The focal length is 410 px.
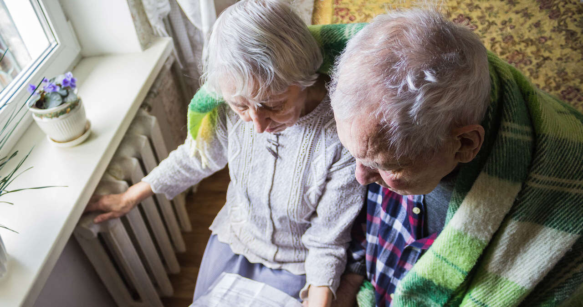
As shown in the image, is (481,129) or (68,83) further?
(68,83)

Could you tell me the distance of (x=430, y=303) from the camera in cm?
85

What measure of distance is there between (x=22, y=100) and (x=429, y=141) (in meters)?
1.12

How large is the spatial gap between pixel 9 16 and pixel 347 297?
1285mm

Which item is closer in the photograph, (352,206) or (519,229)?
(519,229)

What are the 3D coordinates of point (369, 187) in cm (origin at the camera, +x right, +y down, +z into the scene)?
(19, 9, 102)

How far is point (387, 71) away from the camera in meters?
0.62

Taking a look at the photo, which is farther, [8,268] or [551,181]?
[8,268]

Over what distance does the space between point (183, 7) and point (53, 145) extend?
2.08 ft

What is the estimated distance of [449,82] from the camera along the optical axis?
61 centimetres

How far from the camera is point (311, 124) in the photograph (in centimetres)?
100

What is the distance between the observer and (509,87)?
28.0 inches

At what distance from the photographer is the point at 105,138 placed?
1.18 metres

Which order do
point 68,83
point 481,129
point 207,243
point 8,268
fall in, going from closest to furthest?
point 481,129
point 8,268
point 68,83
point 207,243

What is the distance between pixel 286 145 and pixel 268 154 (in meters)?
0.06

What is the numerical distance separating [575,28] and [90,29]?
1.53m

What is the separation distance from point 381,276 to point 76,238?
0.85 m

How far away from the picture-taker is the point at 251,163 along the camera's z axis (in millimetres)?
1094

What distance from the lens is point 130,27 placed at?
142 cm

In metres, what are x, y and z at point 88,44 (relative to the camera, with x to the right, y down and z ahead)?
(-0.74, -0.40, 1.47)

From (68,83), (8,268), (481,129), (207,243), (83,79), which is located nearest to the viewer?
(481,129)

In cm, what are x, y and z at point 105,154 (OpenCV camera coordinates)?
(-52, 0, 114)

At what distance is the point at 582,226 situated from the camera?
0.70 metres
